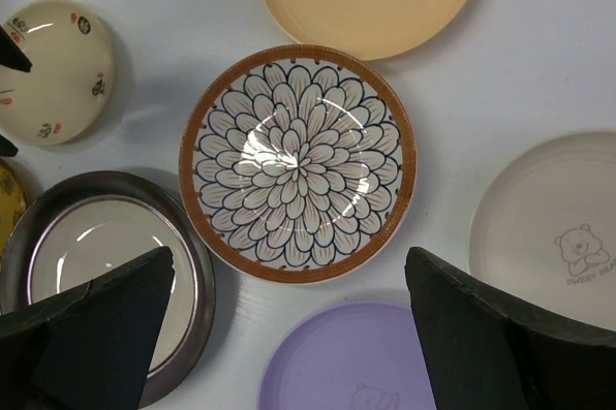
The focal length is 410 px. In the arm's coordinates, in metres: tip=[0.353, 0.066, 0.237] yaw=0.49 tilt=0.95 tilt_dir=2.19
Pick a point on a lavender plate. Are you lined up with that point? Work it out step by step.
Lavender plate: pixel (356, 382)
Where the gripper would land if it went straight down: (339, 239)
Offset right in the picture ≈ 0.014 m
Offset up in the picture ≈ -0.127 m
Picture right, in the arm's axes = (cos(yaw), sin(yaw)) = (cos(0.49), sin(0.49)) = (0.882, 0.471)
Picture up, in the arm's axes = (-sin(yaw), cos(yaw)) = (-0.471, 0.882)
Move = offset right × picture right + offset up × picture up = 0.014 × (0.882, 0.471) + (-0.127) × (-0.471, 0.882) = (0.072, -0.105) m
Goal = tip + move = (0.353, 0.066) + (0.072, -0.105) = (0.425, -0.039) m
Length of the move = √(0.072² + (-0.105)²) = 0.127 m
Lined up (within 0.02 m)? 0.127 ≥ 0.02, so no
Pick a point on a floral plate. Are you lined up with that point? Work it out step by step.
Floral plate: pixel (299, 160)
Where the gripper would land if it went straight down: (339, 239)
Offset right in the picture ≈ -0.037 m
Offset up in the picture ≈ 0.072 m
Picture right, in the arm's axes = (cos(yaw), sin(yaw)) = (cos(0.49), sin(0.49)) = (0.882, 0.471)
Picture up, in the arm's axes = (-sin(yaw), cos(yaw)) = (-0.471, 0.882)
Move = offset right × picture right + offset up × picture up = -0.037 × (0.882, 0.471) + 0.072 × (-0.471, 0.882) = (-0.067, 0.046) m
Goal = tip + move = (0.353, 0.066) + (-0.067, 0.046) = (0.286, 0.112) m
Length of the move = √((-0.067)² + 0.046²) = 0.081 m
Lined up (within 0.02 m)? 0.081 ≥ 0.02, so no
